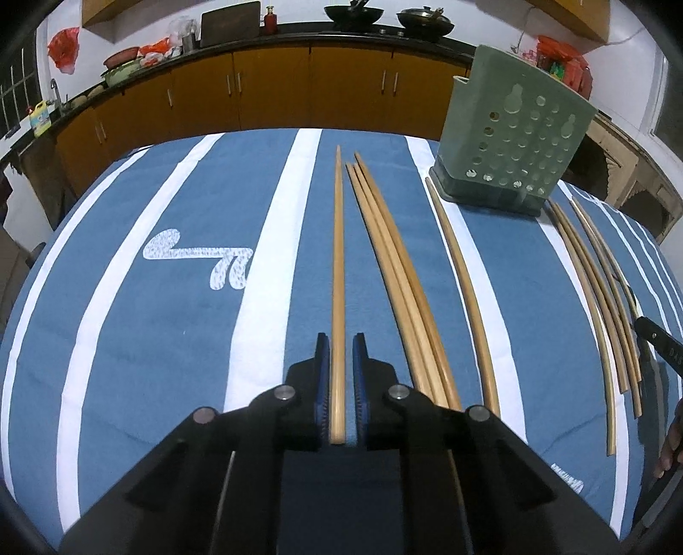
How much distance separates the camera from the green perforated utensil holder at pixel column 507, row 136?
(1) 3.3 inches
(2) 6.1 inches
(2)
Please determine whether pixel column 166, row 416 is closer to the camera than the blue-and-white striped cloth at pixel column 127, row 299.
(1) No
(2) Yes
(2)
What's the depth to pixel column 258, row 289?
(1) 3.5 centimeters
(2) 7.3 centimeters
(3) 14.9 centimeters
(3)
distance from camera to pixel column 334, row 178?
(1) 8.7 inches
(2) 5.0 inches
(1)
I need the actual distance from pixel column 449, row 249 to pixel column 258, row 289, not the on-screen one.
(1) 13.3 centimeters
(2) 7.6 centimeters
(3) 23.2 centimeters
(1)
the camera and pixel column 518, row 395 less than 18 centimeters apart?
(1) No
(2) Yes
(2)
